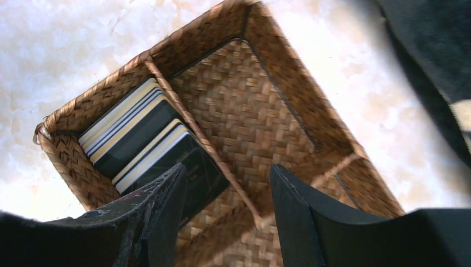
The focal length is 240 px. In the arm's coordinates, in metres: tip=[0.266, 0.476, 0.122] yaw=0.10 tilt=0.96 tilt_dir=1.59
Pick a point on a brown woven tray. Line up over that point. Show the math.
Brown woven tray: pixel (226, 67)
Where the gripper would land: (225, 166)
Gap right in the image ~ 0.006 m
Gap up in the image ~ 0.101 m
Image right, in the arm's axes = (cos(yaw), sin(yaw)) = (cos(0.10), sin(0.10)) = (0.995, 0.100)
Image up, in the arm's axes = (-sin(yaw), cos(yaw)) = (-0.100, 0.995)
Move = gap right * image right + gap up * image up = 0.006 * (0.995, 0.100) + 0.101 * (-0.100, 0.995) = (-0.004, 0.101) m
Goal = tip + move = (0.266, 0.476) + (-0.004, 0.101) = (0.262, 0.577) m
Length of the move = sqrt((-0.004)**2 + 0.101**2) = 0.101 m
Lined up already (within 0.02 m)? 0.101 >= 0.02, so no
